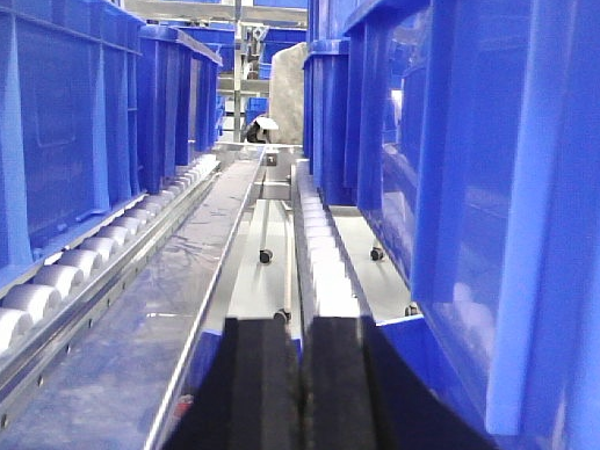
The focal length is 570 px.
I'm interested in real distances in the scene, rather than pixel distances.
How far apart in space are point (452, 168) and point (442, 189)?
14mm

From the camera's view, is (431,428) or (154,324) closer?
(431,428)

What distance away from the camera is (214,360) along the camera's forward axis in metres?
0.095

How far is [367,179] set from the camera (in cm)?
48.0

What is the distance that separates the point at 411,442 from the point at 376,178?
14.83 inches

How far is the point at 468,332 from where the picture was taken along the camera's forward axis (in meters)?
0.233

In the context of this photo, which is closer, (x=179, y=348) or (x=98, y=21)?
(x=179, y=348)

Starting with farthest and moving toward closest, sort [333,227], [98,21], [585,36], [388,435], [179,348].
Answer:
1. [333,227]
2. [98,21]
3. [179,348]
4. [585,36]
5. [388,435]

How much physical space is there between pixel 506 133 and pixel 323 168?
405 millimetres

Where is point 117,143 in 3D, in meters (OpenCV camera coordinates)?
(-0.152, -0.069, 0.474)

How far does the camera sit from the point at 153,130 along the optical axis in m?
0.571

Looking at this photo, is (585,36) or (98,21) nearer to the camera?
(585,36)

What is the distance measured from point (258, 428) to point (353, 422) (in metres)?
0.013

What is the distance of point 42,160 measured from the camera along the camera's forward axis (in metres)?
0.341

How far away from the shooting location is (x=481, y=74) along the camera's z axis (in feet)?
0.690

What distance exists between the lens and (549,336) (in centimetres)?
15.9

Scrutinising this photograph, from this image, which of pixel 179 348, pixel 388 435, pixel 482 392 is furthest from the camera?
pixel 179 348

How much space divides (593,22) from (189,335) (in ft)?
0.847

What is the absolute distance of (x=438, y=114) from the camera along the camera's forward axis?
9.56 inches

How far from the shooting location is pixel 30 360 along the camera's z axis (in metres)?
0.288

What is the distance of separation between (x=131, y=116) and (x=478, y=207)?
1.236 ft

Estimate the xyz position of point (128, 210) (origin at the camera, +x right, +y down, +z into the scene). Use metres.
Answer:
(-0.153, -0.013, 0.507)

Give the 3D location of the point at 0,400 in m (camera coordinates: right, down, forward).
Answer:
(-0.138, 0.081, 0.266)
